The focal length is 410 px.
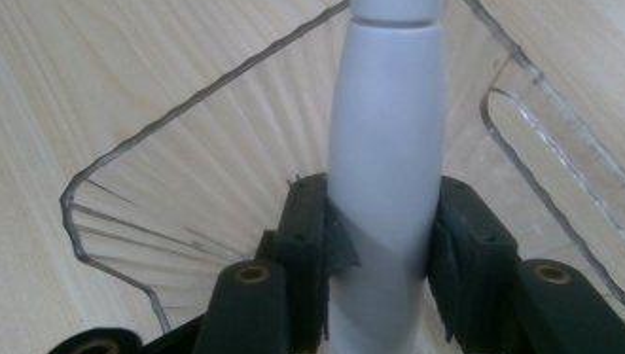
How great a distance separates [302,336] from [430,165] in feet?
0.135

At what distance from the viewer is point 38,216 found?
0.661 ft

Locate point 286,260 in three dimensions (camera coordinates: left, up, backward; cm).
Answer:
(0.4, -1.5, -7.4)

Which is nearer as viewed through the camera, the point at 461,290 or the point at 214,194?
the point at 461,290

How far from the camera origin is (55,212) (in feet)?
0.660

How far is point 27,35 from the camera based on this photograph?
0.231 metres

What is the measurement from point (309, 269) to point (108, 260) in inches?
5.97

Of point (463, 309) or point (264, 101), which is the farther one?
point (264, 101)

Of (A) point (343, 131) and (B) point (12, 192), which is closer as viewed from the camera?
(A) point (343, 131)

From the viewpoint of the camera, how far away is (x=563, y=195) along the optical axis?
0.591 ft

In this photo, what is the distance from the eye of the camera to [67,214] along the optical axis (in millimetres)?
201

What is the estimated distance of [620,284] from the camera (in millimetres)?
168

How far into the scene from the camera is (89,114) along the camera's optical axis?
0.214 m

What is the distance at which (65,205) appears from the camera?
0.662 feet

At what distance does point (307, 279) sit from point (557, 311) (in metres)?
0.040

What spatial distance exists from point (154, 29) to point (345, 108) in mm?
182

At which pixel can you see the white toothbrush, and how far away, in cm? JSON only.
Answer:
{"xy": [383, 169], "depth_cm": 8.0}

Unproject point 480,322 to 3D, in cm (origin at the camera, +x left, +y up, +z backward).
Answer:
(-3.1, -2.7, -7.4)
